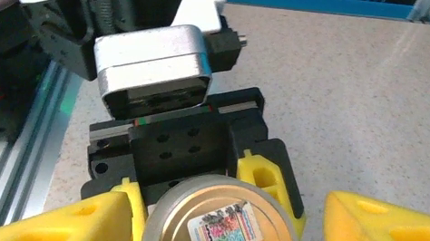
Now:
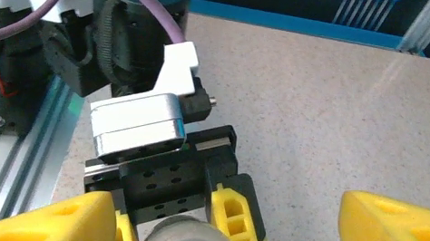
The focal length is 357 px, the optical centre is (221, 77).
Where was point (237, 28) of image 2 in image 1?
[234, 10]
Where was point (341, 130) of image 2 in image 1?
[351, 110]
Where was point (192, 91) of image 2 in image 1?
moved
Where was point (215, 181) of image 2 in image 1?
moved
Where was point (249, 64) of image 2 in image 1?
[249, 47]
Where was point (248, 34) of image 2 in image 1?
[246, 16]
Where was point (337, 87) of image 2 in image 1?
[344, 64]
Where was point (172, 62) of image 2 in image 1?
moved
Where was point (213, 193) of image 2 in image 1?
moved
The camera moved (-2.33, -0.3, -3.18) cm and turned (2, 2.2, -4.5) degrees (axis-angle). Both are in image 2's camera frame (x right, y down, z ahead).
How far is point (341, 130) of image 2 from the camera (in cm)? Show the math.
Same point in image 1: (351, 110)
Lens distortion: small
With the camera's turn undone = (351, 110) rotated by (-2, -2.2, 4.5) degrees = (333, 132)
Parallax in x = 333 - 341 = -8 px, too small to triangulate
Estimated depth ≈ 58.1 cm
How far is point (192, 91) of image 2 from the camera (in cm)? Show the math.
Same point in image 1: it moved, so can't triangulate
Estimated depth ≈ 18.0 cm
